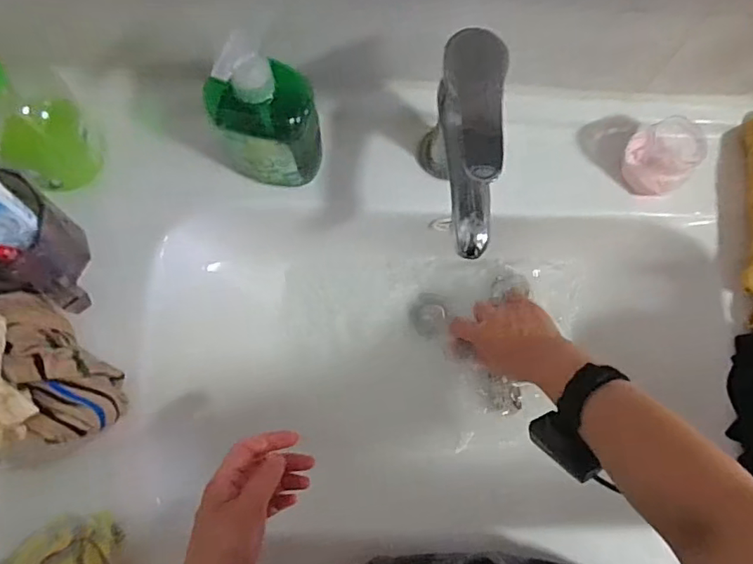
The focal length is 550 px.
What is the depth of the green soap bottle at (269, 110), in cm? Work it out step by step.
Endpoints: (244, 33), (244, 176)
Physical size ≈ 11.1 cm
Size in the image = 176 − 33 = 143 px
Distance = focal length × physical size ÷ size in the image = 550 × 11.1 ÷ 143 = 42.7 cm
